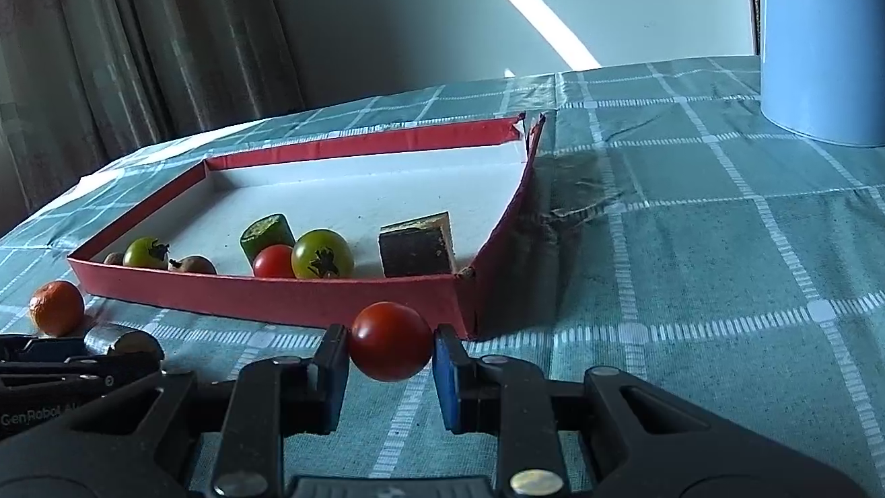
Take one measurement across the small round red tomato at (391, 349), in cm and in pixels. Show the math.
Physical span ≈ 2.1 cm
Endpoints: (391, 302), (391, 381)
Span in pixels = 381 - 302 = 79 px
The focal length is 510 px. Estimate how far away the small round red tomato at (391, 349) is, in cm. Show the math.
Depth = focal length × physical span / span in pixels = 510 × 2.1 / 79 = 13.6 cm
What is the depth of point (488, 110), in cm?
51.0
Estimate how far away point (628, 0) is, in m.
0.881
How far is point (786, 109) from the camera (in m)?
0.308
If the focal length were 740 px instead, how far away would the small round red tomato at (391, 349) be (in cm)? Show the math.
Depth = focal length × physical span / span in pixels = 740 × 2.1 / 79 = 19.7 cm
